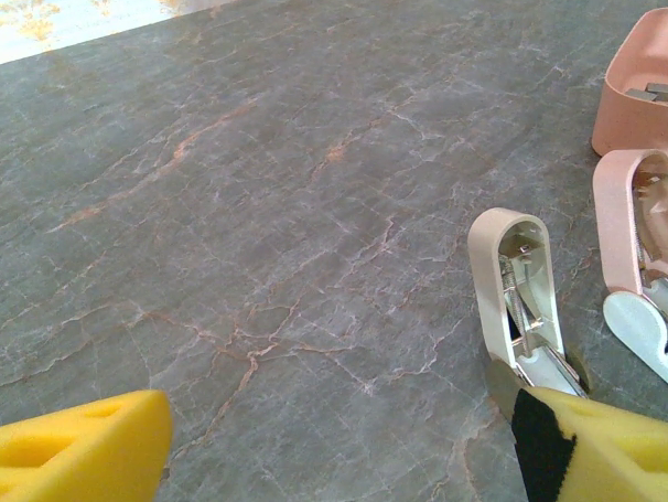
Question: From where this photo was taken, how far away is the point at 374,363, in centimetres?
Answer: 18.7 cm

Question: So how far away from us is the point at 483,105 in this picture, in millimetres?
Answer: 313 mm

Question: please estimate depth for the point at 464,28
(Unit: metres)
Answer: 0.403 m

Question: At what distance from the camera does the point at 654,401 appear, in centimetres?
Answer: 16.6 cm

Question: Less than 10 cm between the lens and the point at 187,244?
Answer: No

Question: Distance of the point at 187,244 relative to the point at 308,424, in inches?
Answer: 5.0 in

